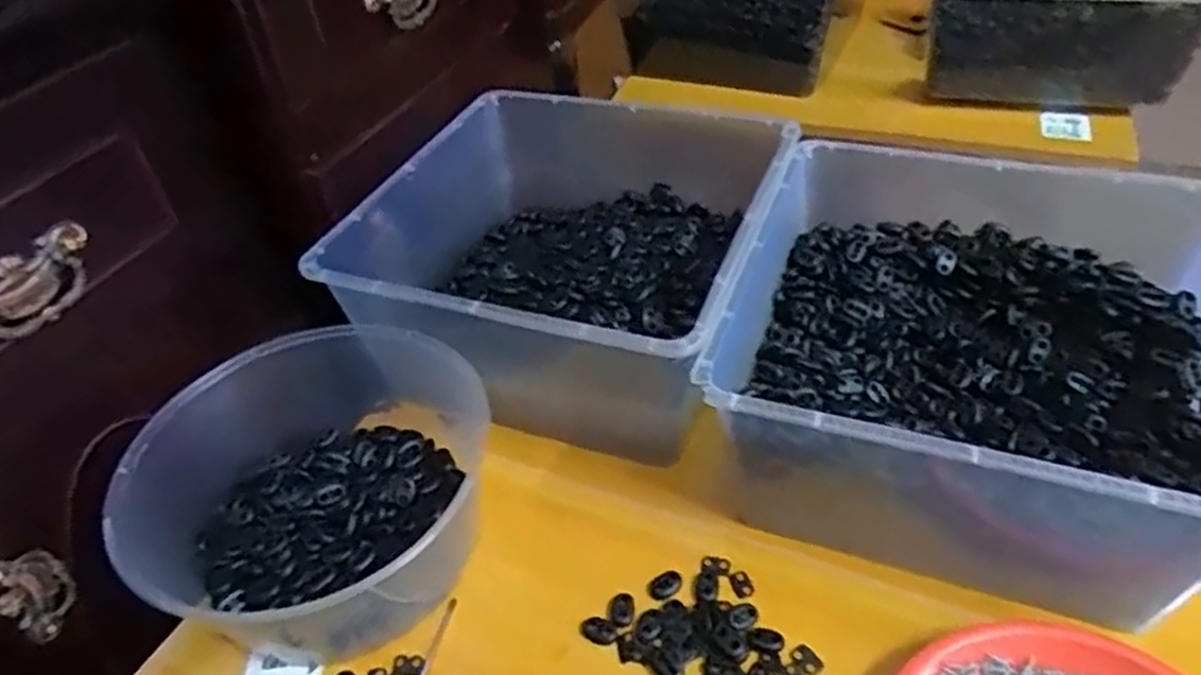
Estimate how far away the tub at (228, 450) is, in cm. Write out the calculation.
Edge pixels: (104, 501), (478, 498)
True size ≈ 25.8 cm
Apparent size = √((478 - 104)² + (501 - 498)²) = 374 px
Focal length ≈ 800 px
Depth = focal length · true size / apparent size = 800 · 25.8 / 374 = 55.2 cm
